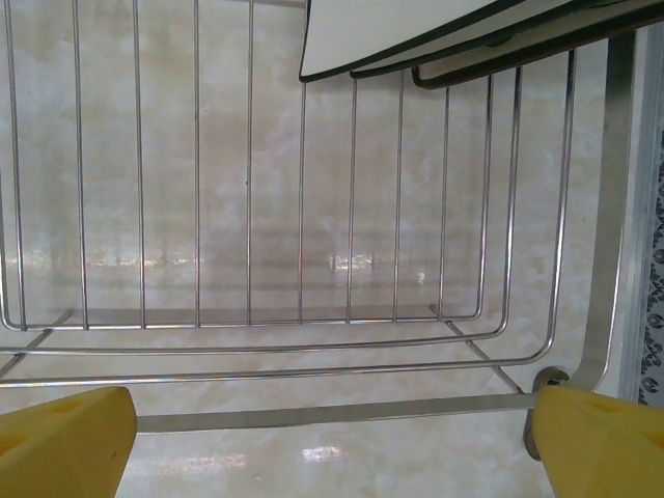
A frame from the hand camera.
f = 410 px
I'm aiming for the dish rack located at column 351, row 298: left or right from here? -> right
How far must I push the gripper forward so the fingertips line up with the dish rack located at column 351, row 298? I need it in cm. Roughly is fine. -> 17 centimetres
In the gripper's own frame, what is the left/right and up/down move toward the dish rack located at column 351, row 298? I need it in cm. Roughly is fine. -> 1 centimetre to the right, then 8 centimetres down
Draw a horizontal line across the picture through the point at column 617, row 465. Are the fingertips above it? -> yes
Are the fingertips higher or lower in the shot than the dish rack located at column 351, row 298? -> lower
